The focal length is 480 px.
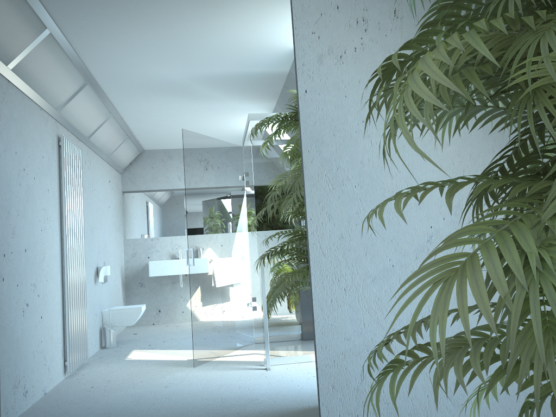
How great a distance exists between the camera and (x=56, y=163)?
1721 mm

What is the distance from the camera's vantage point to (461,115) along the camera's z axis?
1.03m

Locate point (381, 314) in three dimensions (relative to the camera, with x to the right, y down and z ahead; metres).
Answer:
(0.39, 0.40, 1.80)

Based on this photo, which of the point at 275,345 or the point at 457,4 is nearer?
the point at 457,4

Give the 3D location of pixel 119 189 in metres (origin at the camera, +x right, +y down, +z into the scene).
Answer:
(-0.57, -0.07, 1.74)

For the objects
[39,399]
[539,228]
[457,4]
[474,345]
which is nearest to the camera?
[539,228]

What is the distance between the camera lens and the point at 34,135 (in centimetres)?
172

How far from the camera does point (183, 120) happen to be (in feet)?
5.88

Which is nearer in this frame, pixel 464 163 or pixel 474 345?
pixel 474 345

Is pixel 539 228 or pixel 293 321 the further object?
pixel 293 321

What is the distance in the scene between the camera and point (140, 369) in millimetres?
1693

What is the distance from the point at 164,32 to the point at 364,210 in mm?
1008

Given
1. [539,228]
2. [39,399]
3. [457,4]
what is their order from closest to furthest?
[539,228] → [457,4] → [39,399]

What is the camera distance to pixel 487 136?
6.32 feet

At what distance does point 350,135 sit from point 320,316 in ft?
2.28

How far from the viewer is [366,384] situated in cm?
177

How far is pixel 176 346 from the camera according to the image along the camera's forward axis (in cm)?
172

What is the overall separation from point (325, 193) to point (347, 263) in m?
0.27

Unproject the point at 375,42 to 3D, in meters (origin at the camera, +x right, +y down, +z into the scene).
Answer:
(0.38, -0.65, 1.90)

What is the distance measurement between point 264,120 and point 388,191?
1.79ft

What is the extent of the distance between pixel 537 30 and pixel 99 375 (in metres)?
1.63

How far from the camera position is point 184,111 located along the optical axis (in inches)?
70.7

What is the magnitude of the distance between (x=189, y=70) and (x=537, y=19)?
1.36 metres
